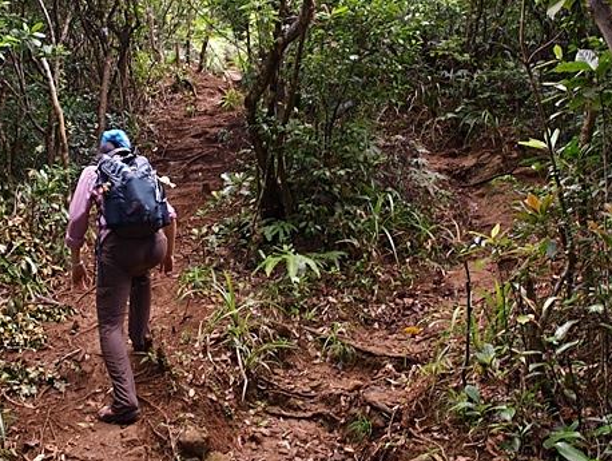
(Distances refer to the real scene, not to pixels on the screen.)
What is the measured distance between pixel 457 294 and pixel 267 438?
89.6 inches

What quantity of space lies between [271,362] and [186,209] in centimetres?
368

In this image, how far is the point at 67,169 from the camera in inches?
292

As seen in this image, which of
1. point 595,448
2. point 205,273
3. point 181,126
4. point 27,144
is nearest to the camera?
point 595,448

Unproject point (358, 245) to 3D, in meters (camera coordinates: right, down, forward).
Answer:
(0.50, 0.13, 6.68)

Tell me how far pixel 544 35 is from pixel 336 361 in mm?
4786

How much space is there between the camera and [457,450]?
380cm

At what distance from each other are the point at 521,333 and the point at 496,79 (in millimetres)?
5744

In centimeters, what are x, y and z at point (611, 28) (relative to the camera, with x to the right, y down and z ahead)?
(103, -69, 234)

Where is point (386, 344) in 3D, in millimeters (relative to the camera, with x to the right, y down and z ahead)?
(623, 885, 5501)

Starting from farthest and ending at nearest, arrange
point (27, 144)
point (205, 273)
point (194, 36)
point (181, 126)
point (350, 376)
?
point (194, 36) > point (181, 126) > point (27, 144) > point (205, 273) > point (350, 376)

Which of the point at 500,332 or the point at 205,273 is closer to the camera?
the point at 500,332

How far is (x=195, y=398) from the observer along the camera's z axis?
14.9 ft

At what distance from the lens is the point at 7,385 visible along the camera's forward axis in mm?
4659

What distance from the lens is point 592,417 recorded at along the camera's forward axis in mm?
3318

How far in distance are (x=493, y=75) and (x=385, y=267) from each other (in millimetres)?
3708

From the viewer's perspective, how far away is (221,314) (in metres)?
5.41

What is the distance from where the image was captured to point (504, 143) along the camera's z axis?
847cm

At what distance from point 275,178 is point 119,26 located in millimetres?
4637

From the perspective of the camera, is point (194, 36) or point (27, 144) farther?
point (194, 36)

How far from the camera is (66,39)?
28.1 ft

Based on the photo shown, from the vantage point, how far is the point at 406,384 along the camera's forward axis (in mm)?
4730

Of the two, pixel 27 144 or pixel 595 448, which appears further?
pixel 27 144
